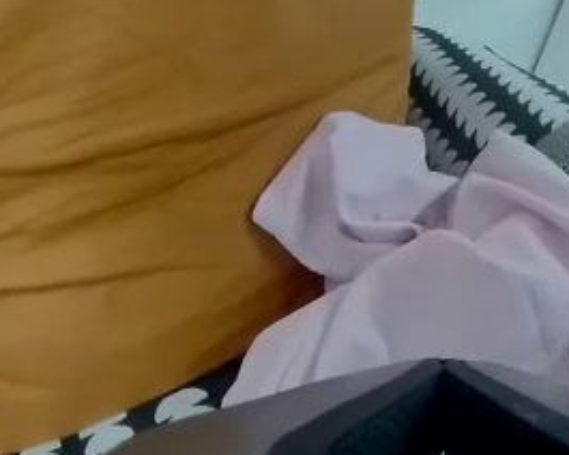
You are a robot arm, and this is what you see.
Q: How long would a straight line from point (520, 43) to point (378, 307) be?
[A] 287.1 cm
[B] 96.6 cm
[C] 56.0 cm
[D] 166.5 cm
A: [B] 96.6 cm
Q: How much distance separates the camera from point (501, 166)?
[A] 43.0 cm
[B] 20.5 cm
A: [B] 20.5 cm
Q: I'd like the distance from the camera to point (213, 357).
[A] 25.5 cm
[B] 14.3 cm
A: [A] 25.5 cm
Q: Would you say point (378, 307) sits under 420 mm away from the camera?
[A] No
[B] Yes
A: [B] Yes
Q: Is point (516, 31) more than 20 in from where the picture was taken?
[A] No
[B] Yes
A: [B] Yes
